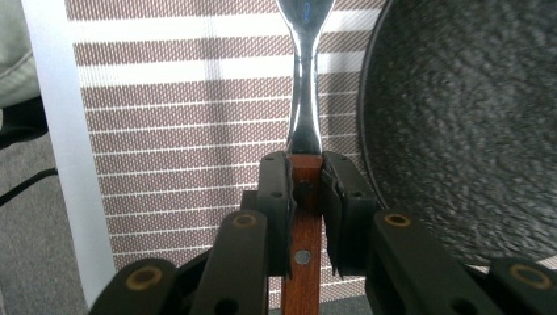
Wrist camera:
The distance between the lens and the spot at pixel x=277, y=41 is 16.0 cm.
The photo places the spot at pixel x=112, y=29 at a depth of 14.9 cm.
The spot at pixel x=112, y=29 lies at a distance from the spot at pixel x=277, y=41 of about 8.8 cm.
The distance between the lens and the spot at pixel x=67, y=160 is 16.2 cm.
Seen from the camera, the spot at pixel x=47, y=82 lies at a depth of 15.2 cm.
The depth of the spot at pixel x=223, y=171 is 17.3 cm.
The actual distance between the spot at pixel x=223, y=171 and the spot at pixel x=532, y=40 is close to 19.7 cm.
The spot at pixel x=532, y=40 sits 16.6 cm from the camera.
